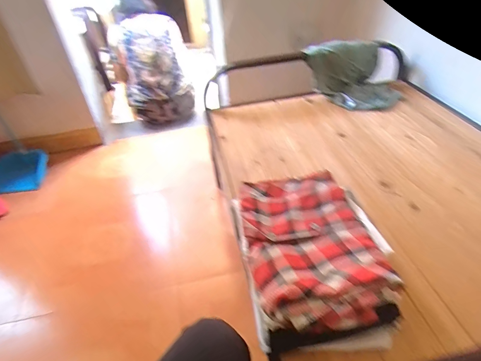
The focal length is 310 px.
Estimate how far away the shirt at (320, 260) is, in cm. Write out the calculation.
Opposite edges: (253, 284), (403, 284)
Actual size ~ 26.5 cm
Apparent size = 403 - 253 = 150 px
Distance from the camera = focal length * actual size / apparent size = 310 * 26.5 / 150 = 54.8 cm
